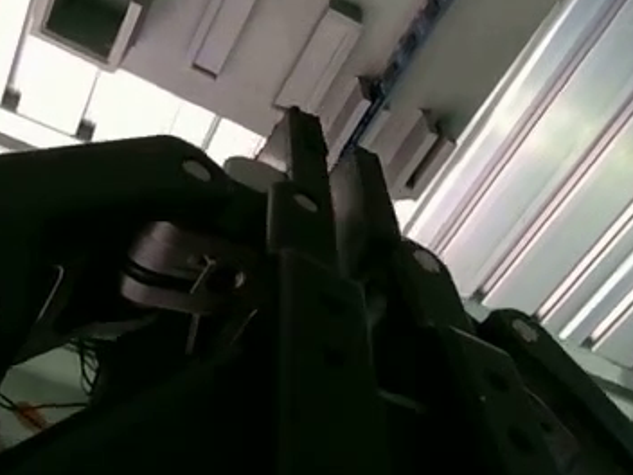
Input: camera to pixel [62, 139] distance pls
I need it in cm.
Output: Its depth is about 36.0 cm.
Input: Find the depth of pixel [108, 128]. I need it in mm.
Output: Pixel [108, 128] sits about 359 mm away.
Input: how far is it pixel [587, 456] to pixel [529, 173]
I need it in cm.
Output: Somewhere around 28.2 cm.
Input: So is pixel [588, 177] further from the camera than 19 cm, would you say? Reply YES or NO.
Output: YES.
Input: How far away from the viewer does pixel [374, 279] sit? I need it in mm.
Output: Roughly 127 mm from the viewpoint.
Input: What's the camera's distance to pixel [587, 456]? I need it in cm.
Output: Pixel [587, 456] sits about 10.9 cm away.
